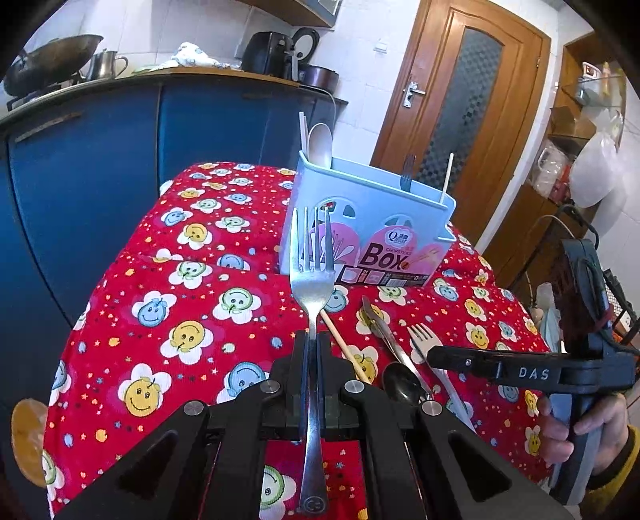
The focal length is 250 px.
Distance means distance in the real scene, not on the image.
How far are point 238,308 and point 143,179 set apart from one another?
51.9 centimetres

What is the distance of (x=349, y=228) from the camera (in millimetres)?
210

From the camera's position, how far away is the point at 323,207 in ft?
0.661

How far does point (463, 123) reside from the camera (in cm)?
104.6

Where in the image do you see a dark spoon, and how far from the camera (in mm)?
(400,386), 159 mm

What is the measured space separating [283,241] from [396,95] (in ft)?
4.699

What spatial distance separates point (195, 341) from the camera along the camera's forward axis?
0.532 feet

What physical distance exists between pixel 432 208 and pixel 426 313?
4.37 inches

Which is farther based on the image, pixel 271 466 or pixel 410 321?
pixel 410 321

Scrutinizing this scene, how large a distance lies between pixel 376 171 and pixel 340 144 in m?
1.422

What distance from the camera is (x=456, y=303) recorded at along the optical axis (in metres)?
0.270

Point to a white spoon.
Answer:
(320, 140)

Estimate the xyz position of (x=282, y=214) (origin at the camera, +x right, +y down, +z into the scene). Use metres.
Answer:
(-0.044, -0.081, 0.329)

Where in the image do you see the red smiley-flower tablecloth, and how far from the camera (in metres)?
(159, 320), 0.166 metres

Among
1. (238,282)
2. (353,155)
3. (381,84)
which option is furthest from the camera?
(353,155)

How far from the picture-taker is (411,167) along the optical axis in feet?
0.754

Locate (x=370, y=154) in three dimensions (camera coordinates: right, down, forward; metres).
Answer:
(0.355, -0.762, 1.413)

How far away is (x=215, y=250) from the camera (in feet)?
0.833

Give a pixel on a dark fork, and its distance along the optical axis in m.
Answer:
[407, 170], 0.233 m

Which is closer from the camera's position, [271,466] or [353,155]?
[271,466]

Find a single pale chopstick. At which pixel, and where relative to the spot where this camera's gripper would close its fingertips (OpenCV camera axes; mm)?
(447,176), offset (166, -157, 129)

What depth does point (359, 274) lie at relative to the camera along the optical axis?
25.0 cm
